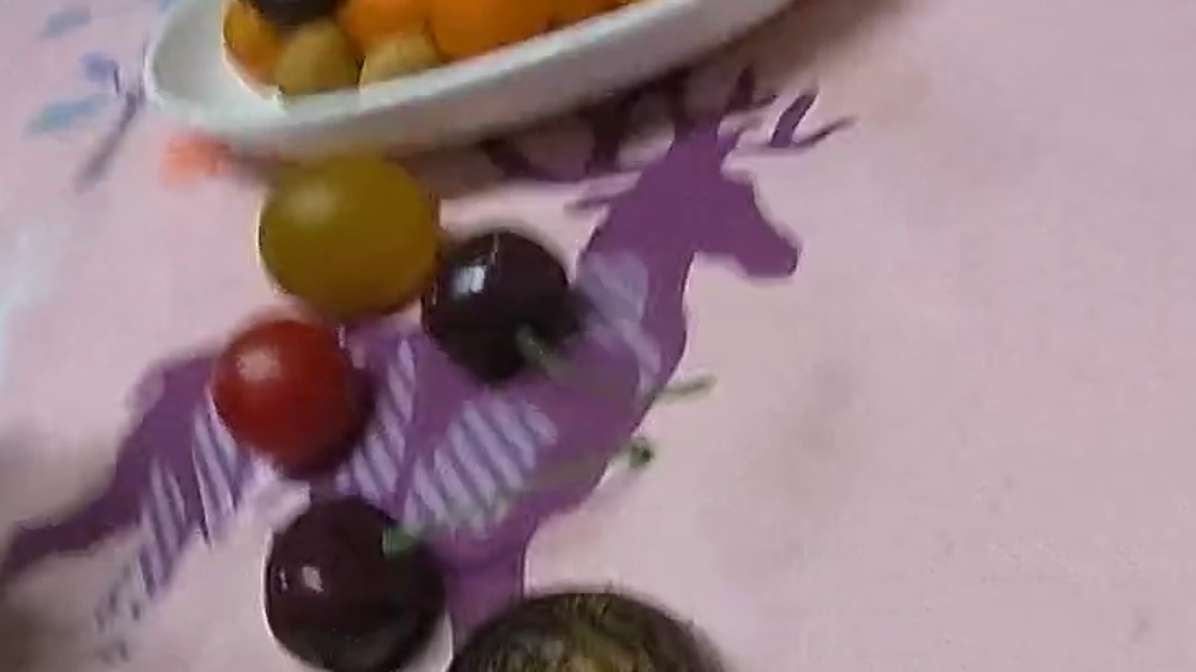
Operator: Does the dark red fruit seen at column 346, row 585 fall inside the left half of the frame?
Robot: Yes
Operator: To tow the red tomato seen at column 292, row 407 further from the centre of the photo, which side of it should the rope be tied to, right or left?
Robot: Left
